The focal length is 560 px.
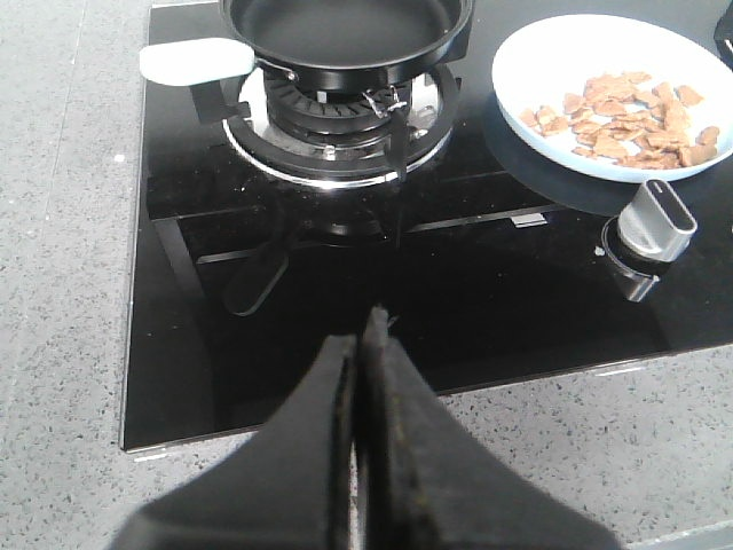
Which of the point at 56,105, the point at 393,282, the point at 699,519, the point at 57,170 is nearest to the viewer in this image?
the point at 699,519

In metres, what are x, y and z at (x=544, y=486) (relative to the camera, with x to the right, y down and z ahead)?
(0.085, 0.114, 0.272)

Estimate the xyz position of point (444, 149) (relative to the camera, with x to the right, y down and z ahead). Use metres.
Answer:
(0.057, -0.074, 0.413)

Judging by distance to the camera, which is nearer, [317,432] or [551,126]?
[317,432]

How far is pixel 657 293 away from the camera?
0.337 m

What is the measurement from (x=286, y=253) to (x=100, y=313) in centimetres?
11.3

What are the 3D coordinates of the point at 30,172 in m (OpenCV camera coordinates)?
(-0.238, -0.054, 0.400)

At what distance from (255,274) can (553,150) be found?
8.46 inches

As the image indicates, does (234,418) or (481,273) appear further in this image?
(481,273)

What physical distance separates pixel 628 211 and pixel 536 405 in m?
0.138

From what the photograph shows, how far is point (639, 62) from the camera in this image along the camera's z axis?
47.0 centimetres

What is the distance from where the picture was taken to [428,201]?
1.253 feet

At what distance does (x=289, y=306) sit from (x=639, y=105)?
0.320 metres

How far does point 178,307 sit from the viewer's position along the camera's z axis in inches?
12.93

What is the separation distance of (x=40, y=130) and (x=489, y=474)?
460 millimetres

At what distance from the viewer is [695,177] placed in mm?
397

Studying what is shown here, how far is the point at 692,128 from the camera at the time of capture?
1.369 ft

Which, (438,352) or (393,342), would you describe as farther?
(438,352)

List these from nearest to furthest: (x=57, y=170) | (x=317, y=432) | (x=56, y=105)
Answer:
(x=317, y=432) → (x=57, y=170) → (x=56, y=105)

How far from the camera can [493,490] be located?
6.4 cm

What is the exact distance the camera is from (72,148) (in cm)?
41.6

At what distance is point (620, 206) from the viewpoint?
0.379m

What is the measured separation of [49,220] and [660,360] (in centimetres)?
38.4
